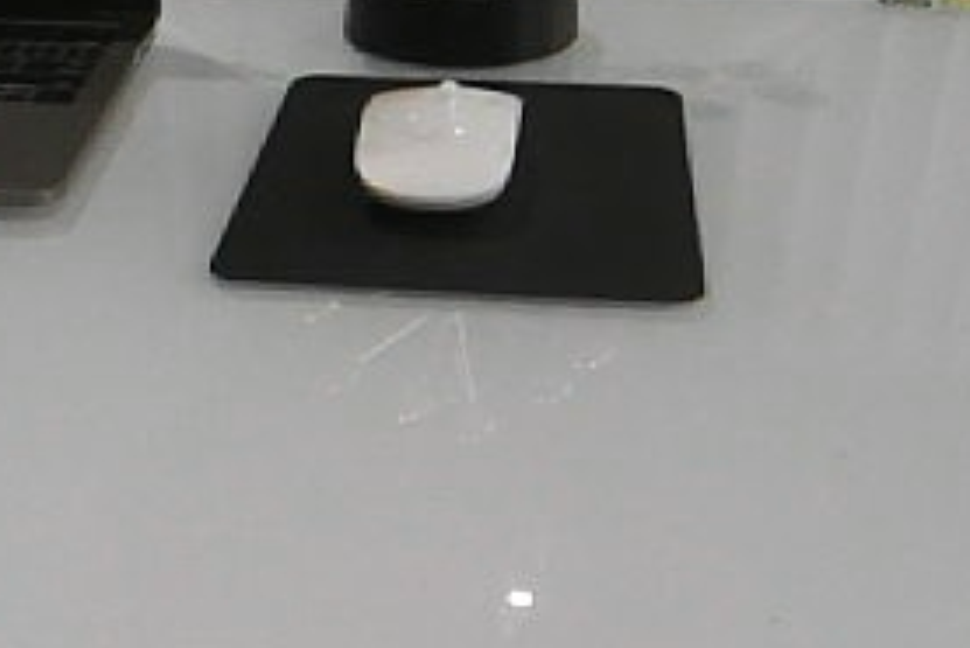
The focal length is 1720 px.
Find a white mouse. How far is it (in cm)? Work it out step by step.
Pixel: (439, 138)
Endpoints: (355, 145), (513, 145)
Span in pixels = 513 - 355 = 158 px
True span: about 5.6 cm
Depth = focal length * true span / span in pixels = 1720 * 5.6 / 158 = 61.0 cm
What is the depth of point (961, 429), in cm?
49.0
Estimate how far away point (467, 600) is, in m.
0.421
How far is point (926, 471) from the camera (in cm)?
47.0
